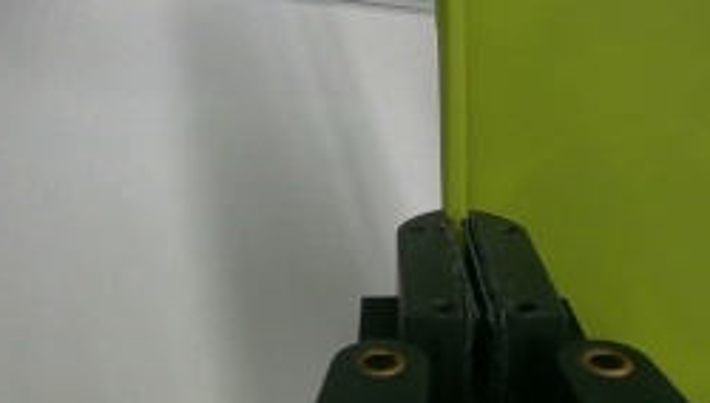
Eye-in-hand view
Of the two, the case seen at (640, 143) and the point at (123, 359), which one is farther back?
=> point at (123, 359)
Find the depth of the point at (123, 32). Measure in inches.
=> 8.8
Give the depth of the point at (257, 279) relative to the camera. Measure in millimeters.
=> 198
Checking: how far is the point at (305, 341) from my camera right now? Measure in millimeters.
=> 194
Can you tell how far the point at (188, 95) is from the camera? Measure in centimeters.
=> 22.3
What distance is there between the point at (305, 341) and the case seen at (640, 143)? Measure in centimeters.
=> 12.4
